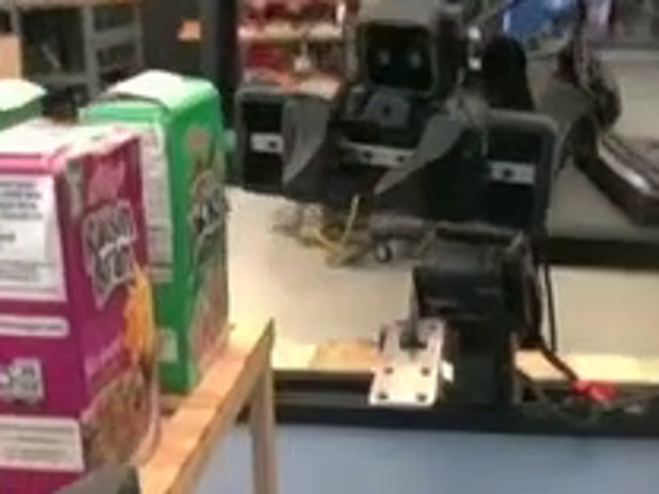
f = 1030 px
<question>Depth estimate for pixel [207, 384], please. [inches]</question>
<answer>17.7</answer>
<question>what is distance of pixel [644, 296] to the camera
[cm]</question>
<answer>129.4</answer>
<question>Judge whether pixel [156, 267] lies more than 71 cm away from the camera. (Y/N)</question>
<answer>N</answer>
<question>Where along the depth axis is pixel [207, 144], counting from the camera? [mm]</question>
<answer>455</answer>
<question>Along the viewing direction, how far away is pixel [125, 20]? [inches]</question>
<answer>241.4</answer>
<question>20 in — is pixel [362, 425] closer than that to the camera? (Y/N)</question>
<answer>N</answer>
